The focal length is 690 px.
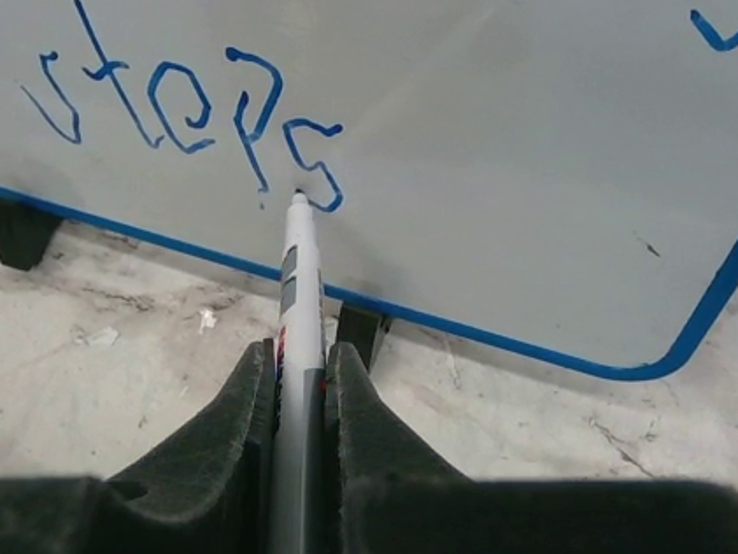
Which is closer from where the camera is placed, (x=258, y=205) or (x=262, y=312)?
(x=258, y=205)

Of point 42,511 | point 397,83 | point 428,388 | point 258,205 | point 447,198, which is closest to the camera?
point 42,511

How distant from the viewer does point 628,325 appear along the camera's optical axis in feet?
0.636

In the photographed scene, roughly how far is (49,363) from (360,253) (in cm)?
13.4

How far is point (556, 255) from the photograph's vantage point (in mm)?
184

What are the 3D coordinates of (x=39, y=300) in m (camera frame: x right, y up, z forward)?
(-0.131, -0.009, 0.267)

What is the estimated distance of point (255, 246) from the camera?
22.8 cm

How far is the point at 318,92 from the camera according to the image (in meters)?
0.172

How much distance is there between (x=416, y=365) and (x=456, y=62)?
0.119m

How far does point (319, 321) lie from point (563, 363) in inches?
3.90

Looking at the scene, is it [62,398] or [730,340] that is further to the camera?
[62,398]

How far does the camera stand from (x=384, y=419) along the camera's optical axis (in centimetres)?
10.6

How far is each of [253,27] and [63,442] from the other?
0.169 metres

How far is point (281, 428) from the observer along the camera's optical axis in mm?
118

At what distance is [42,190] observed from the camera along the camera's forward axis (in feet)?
0.819

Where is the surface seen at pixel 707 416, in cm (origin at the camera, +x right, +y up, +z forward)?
(10.9, -4.5, 22.5)

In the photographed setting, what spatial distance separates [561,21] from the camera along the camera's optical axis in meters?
0.137

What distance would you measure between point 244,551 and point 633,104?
11.6 cm

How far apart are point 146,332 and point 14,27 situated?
0.115 m

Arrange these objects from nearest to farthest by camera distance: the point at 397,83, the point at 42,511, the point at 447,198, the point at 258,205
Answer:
the point at 42,511 → the point at 397,83 → the point at 447,198 → the point at 258,205

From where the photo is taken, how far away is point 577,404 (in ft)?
0.757

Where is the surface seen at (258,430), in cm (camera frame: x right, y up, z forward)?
(-1.7, -2.3, 10.3)

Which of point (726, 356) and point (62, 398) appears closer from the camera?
point (726, 356)
